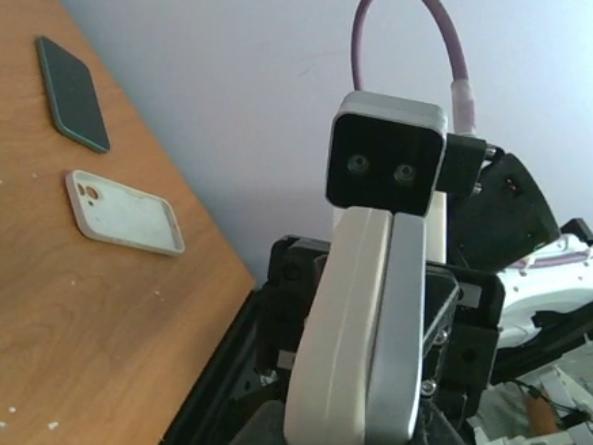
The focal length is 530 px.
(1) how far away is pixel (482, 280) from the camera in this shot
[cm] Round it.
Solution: Approximately 22 centimetres.
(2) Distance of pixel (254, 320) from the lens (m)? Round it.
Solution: Depth: 0.73 metres.
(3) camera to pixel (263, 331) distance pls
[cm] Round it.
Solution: 24 centimetres.
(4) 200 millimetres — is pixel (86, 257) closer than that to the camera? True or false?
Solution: false
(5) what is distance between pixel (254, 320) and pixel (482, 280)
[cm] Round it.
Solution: I'd say 54 centimetres.
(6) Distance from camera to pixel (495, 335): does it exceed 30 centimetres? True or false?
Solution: false
